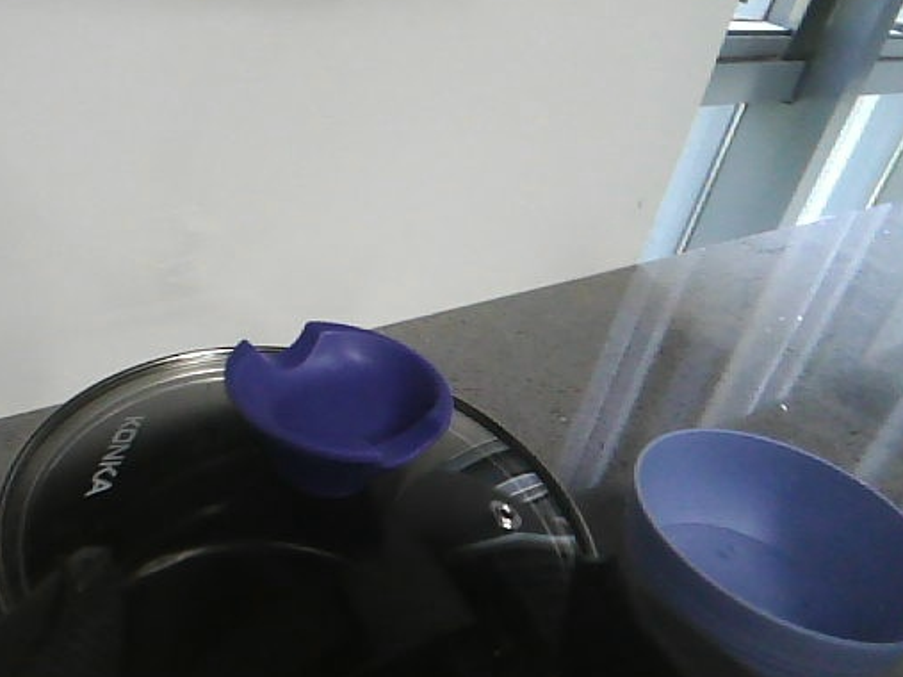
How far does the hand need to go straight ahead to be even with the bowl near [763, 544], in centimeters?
About 32.0 cm, forward only.

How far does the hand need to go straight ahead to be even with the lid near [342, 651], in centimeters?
About 7.5 cm, forward only.

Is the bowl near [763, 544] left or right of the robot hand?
From what I can see, right.

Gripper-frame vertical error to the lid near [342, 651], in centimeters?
In the gripper's frame, the vertical correction needed to align with the lid near [342, 651] is 6.5 cm down.

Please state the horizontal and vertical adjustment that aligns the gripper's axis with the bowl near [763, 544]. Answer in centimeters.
Move 23.1 cm to the right and 19.0 cm down.

